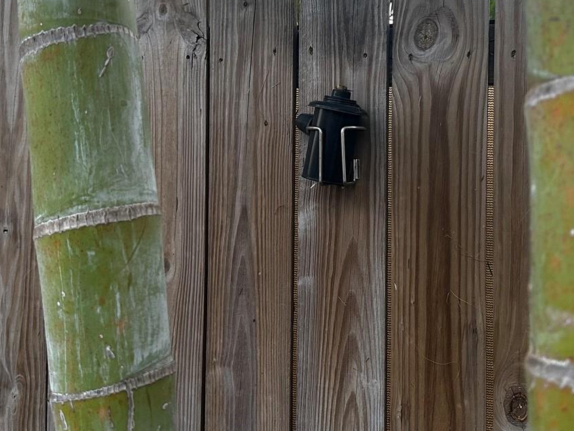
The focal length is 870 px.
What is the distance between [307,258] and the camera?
76.5 inches

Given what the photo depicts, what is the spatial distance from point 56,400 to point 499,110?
47.2 inches

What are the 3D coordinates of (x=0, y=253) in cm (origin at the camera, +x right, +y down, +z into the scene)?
(-69, 9, 216)

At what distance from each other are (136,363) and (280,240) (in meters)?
1.07

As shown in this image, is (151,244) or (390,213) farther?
(390,213)

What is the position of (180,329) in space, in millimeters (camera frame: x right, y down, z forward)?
(-241, 256, 2024)

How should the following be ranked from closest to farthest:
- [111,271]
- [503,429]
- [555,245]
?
[555,245]
[111,271]
[503,429]

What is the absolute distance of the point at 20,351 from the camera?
2.15 m

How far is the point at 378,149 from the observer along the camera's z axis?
1893 millimetres

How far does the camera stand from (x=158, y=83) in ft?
6.74

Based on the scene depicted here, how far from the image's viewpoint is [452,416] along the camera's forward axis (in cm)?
186

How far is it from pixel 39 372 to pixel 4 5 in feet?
2.95

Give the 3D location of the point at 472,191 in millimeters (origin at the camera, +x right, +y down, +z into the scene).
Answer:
(396, -51, 1847)

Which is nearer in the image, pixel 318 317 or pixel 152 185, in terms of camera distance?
pixel 152 185

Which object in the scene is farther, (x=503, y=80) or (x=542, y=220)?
(x=503, y=80)

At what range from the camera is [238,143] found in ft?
6.55

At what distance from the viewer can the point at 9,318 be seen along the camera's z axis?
2148 mm

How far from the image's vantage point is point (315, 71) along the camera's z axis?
194cm

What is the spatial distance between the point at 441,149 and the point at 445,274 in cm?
27

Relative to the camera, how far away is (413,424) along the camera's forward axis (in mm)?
1882

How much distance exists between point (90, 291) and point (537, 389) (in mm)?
473

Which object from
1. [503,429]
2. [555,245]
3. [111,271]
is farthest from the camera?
[503,429]

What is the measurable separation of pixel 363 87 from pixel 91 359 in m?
1.16
